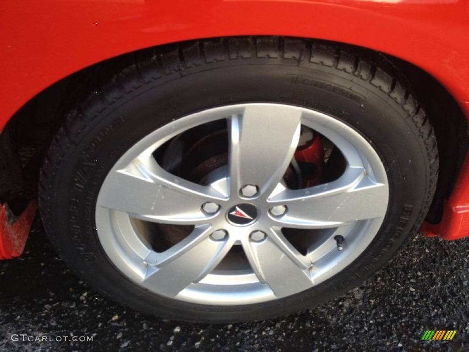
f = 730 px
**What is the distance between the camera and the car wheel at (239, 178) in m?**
1.17

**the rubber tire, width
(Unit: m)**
0.59

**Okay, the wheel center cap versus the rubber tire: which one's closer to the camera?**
rubber tire

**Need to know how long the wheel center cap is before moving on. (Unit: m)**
0.05

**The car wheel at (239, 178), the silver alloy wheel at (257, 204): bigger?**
car wheel

